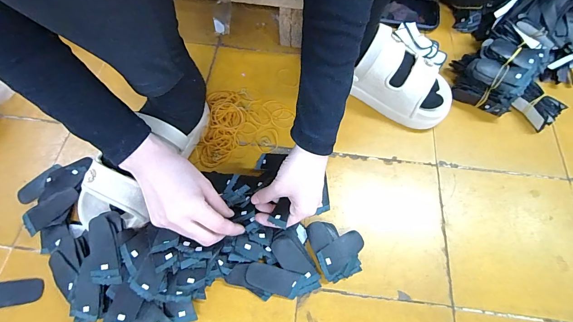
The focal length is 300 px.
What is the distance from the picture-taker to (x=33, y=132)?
1.581 ft

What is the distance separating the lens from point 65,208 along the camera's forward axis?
0.424 m

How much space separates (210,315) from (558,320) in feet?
1.427

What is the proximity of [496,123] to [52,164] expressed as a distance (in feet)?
2.391

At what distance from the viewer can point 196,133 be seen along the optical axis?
18.83 inches

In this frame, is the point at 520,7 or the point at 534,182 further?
the point at 520,7

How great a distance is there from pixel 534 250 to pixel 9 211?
750mm

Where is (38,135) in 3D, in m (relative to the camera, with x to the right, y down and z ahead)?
(-0.404, -0.042, 0.480)

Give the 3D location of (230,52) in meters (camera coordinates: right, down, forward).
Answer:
(-0.107, -0.207, 0.561)

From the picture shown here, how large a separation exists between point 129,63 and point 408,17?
584 mm

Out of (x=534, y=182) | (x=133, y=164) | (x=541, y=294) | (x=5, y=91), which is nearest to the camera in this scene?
(x=133, y=164)

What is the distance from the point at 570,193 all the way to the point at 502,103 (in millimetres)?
164

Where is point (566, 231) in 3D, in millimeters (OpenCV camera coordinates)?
(394, 99, 424)

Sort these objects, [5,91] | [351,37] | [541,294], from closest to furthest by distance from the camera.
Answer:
[351,37], [541,294], [5,91]

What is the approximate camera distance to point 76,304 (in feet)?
1.183

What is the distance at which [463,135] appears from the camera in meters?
0.499

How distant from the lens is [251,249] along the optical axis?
15.66 inches

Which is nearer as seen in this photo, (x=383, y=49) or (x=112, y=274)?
(x=112, y=274)

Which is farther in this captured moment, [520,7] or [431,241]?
[520,7]

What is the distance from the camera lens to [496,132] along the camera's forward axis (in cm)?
49.8

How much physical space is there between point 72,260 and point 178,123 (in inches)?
8.71

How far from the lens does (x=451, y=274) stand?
1.318 ft

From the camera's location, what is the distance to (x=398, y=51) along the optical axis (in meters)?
0.455
